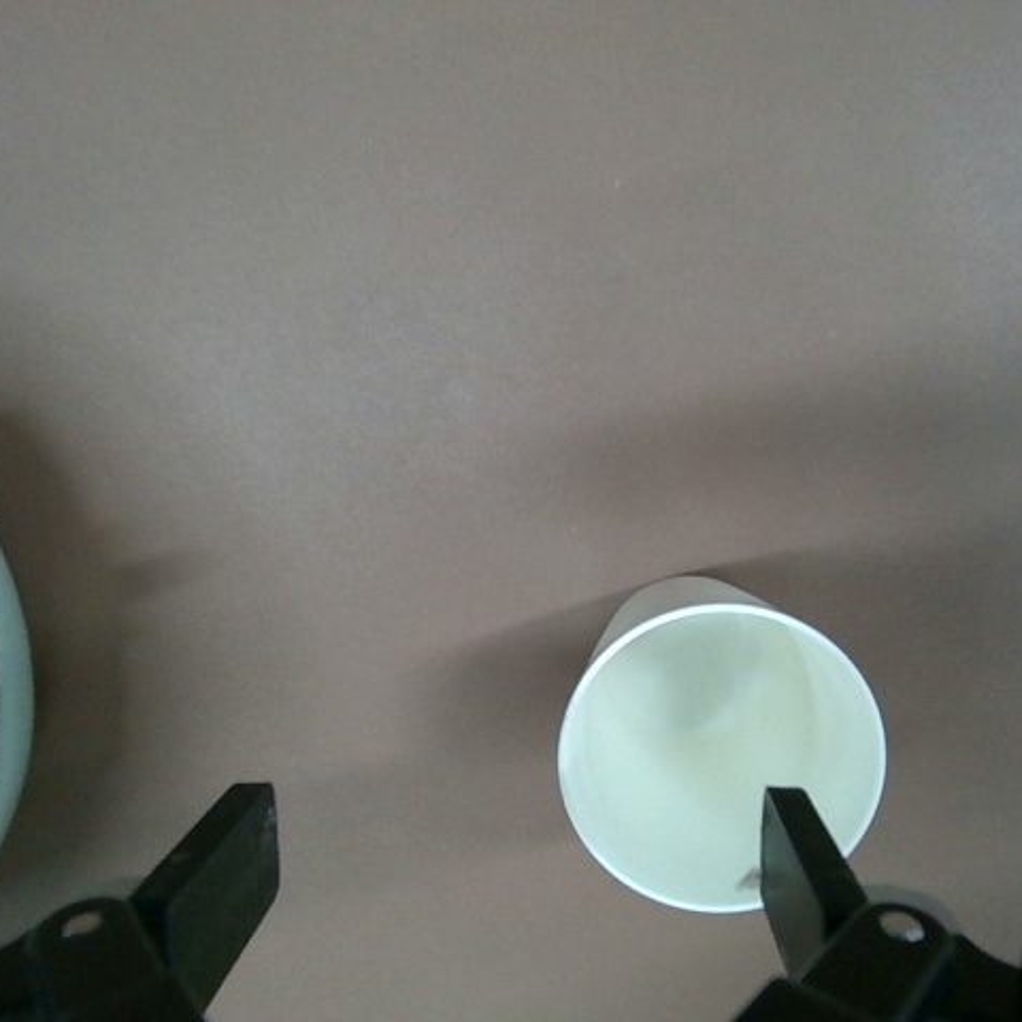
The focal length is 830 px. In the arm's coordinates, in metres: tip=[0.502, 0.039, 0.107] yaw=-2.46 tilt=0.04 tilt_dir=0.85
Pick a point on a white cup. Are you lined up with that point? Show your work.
White cup: pixel (714, 697)
Going straight down, the gripper lands at: (555, 672)
Error right in the image ≈ 0.053 m
Error up in the image ≈ -0.008 m
Image right, in the arm's axes = (cos(yaw), sin(yaw)) = (cos(-2.46), sin(-2.46)) = (-0.777, -0.630)
Image up, in the arm's axes = (-sin(yaw), cos(yaw)) = (0.630, -0.777)
Move = error right × image right + error up × image up = 0.053 × (-0.777, -0.630) + (-0.008) × (0.630, -0.777) = (-0.046, -0.027) m
New position = tip + move = (0.502, 0.039) + (-0.046, -0.027) = (0.456, 0.012) m
Length of the move = √((-0.046)² + (-0.027)²) = 0.053 m
Lined up (within 0.02 m)? 0.053 ≥ 0.02, so no
